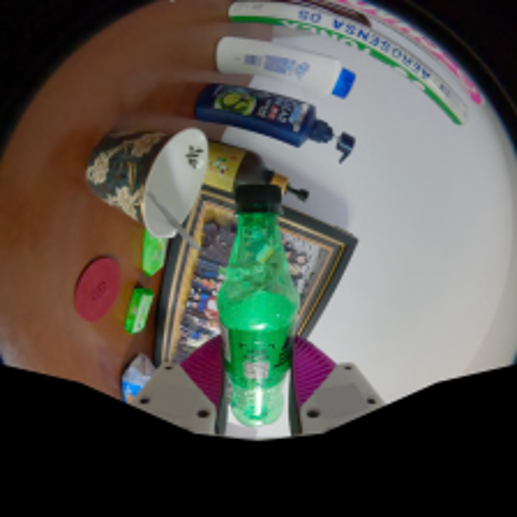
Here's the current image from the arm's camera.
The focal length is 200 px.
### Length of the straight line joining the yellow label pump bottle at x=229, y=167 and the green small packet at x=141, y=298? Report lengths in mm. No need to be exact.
Somewhere around 246mm.

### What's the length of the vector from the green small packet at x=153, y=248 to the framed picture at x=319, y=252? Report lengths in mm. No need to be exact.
About 316mm.

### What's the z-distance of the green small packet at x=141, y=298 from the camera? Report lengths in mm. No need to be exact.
I'd estimate 287mm.

